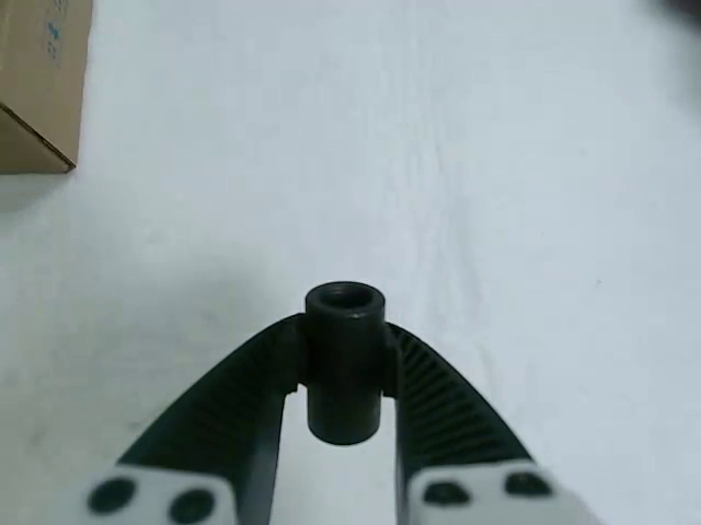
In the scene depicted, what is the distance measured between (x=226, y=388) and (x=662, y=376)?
0.166 metres

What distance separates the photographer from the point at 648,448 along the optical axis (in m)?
0.181

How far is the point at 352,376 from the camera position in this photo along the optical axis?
12.6 centimetres

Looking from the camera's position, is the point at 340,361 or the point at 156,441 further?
the point at 340,361

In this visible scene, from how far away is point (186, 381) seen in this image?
0.609 ft

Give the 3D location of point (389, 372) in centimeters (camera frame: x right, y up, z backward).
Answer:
(0.8, -2.8, -12.7)

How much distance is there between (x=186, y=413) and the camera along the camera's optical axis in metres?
0.094

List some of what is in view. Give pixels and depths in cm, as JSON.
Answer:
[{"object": "sleeve", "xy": [346, 376], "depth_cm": 12.5}]

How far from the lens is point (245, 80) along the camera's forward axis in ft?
0.732

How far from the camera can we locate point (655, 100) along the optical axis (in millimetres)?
220

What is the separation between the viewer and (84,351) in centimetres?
18.7

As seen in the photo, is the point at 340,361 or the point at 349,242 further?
the point at 349,242

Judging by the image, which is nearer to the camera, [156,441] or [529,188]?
[156,441]

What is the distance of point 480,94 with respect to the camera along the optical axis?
22.1 centimetres

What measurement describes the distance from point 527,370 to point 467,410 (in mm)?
101

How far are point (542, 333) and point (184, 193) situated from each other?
6.12 inches

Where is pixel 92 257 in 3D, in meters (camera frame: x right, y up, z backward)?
(-0.107, 0.002, -0.198)

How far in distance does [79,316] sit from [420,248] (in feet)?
0.445
